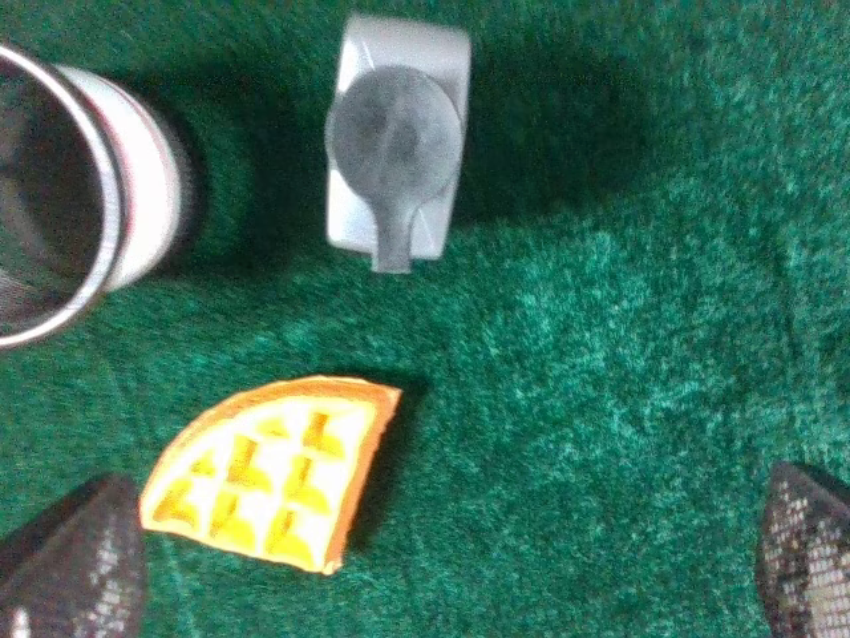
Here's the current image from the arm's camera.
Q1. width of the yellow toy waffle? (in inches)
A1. Roughly 3 in

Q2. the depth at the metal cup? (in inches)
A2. Roughly 12 in

